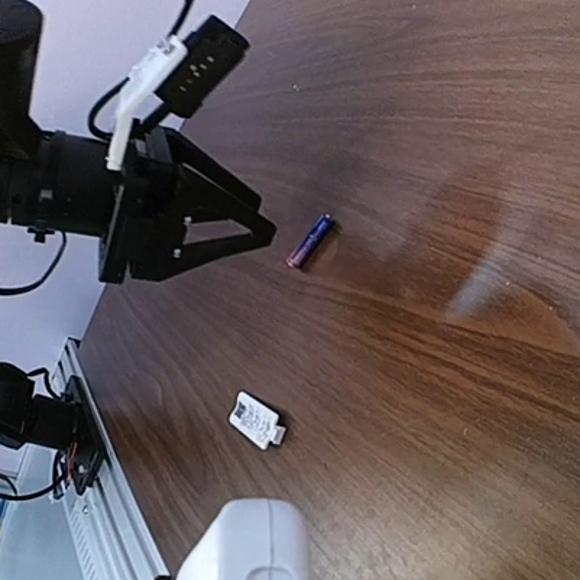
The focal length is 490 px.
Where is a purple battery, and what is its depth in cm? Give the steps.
Location: (323, 226)
Endpoints: (292, 266), (330, 217)
Apparent size = sqrt((330 - 292)^2 + (266 - 217)^2) = 62 px
Actual size: about 4.3 cm
Distance from the camera = focal length * actual size / apparent size = 490 * 4.3 / 62 = 34.0 cm
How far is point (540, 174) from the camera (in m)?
0.20
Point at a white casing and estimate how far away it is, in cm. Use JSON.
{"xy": [246, 573], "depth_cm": 6.3}
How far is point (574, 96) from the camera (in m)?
0.19
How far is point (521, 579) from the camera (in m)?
0.15
